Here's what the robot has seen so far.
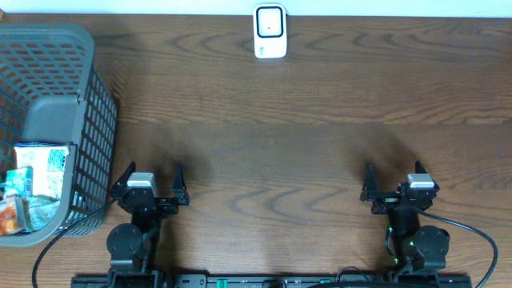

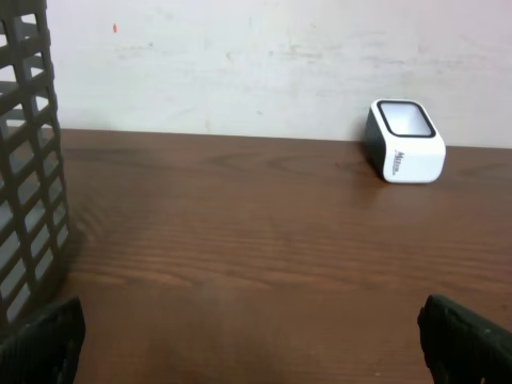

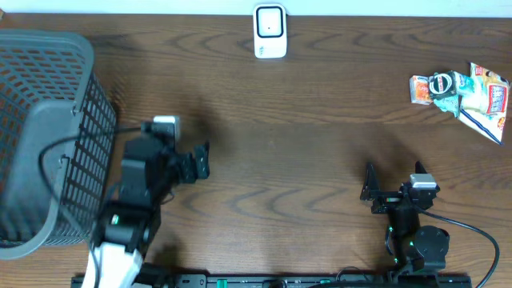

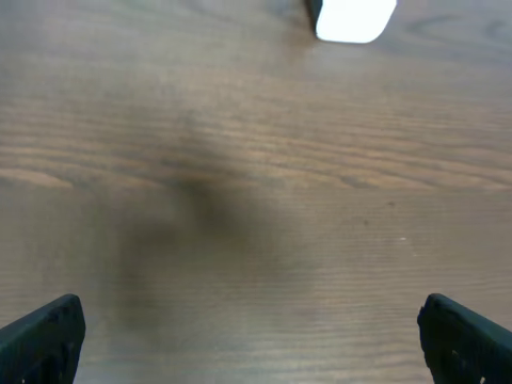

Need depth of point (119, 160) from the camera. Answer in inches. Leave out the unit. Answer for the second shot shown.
19.8
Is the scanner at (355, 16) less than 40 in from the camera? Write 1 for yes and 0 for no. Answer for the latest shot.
1
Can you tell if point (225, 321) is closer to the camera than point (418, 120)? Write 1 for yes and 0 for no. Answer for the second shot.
1
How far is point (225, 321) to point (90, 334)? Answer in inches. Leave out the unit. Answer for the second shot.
4.2
